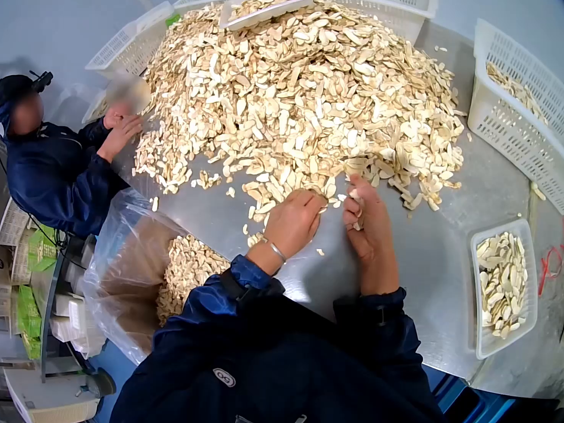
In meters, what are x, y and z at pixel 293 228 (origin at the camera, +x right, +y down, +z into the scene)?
(0.018, 0.027, 0.368)

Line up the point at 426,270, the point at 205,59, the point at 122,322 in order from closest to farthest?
1. the point at 426,270
2. the point at 205,59
3. the point at 122,322

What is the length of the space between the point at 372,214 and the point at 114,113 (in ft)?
3.111

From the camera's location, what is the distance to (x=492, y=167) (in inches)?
14.94

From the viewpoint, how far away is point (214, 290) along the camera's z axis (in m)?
0.353

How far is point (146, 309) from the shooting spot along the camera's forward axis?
0.820m

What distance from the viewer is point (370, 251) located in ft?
1.117

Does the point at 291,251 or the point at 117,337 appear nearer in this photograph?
the point at 291,251

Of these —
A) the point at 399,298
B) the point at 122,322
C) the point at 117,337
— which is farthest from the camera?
the point at 122,322

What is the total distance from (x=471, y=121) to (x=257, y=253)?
23.58 inches

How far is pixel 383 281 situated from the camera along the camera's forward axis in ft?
1.072

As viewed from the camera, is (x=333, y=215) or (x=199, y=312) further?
(x=333, y=215)

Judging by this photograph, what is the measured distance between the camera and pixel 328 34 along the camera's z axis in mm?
353

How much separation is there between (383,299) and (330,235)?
0.168 meters

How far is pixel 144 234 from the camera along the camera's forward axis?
0.727 meters

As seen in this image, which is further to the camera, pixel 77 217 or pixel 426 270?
pixel 77 217

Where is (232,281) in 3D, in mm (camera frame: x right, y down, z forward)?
(-78, 114, 360)

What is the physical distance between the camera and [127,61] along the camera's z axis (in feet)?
2.484

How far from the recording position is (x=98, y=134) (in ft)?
2.244

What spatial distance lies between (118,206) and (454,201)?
1.017m

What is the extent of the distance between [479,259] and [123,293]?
1.076m

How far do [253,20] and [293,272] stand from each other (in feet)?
1.637

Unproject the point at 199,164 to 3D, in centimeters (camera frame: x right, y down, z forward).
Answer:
(-20.7, -11.6, 55.2)
